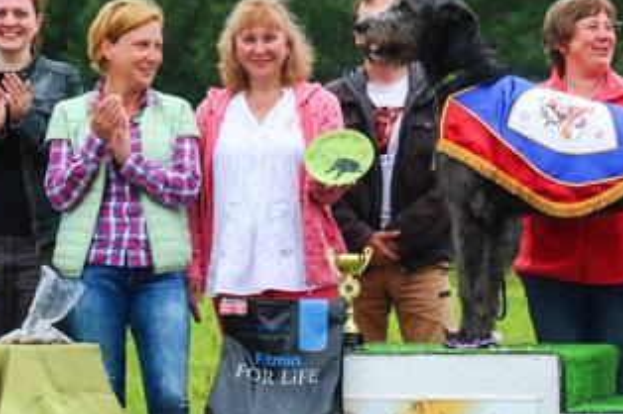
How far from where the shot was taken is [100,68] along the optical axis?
11423 millimetres

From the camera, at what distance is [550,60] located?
1203cm

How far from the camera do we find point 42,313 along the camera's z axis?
10514 millimetres

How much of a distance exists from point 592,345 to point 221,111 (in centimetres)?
152

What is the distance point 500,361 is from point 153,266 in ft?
3.98

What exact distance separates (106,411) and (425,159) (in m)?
2.05

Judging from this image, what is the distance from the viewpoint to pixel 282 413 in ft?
35.2

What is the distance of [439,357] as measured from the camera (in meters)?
10.7

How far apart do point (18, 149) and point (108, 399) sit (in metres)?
1.27

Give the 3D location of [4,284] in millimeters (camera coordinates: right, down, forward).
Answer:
(-1017, 256, 11290)

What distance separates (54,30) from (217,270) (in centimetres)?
6892

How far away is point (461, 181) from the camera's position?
35.6 ft

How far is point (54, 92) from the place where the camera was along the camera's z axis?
1157 cm

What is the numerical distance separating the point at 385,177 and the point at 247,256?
1.01 meters

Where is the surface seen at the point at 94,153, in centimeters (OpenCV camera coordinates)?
(-70, -17, 1091)

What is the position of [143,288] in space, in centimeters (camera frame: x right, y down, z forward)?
(-55, 27, 1113)

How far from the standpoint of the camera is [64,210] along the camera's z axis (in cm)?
1105

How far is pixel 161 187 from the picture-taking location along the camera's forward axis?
1094 cm
